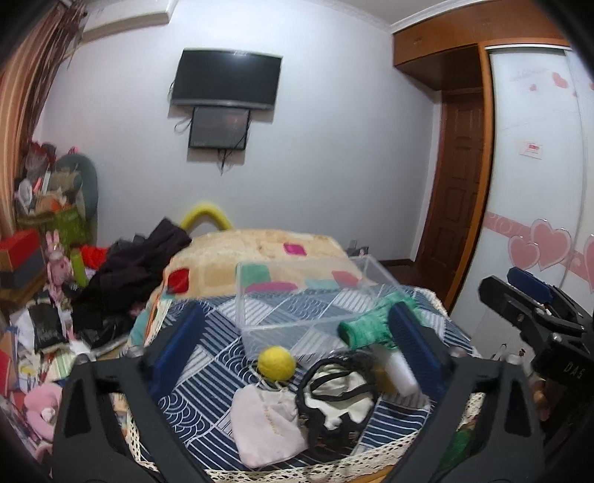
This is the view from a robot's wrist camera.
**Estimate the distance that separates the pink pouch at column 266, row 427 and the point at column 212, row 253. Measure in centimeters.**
About 60.1 centimeters.

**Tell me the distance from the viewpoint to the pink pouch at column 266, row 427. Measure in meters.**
About 0.161 meters.

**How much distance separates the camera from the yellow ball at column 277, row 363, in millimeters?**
About 241 millimeters.

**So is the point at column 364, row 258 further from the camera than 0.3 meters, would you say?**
Yes.

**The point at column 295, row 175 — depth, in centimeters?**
About 166.8 centimeters.

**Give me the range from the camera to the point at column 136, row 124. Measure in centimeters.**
About 114.6 centimeters.

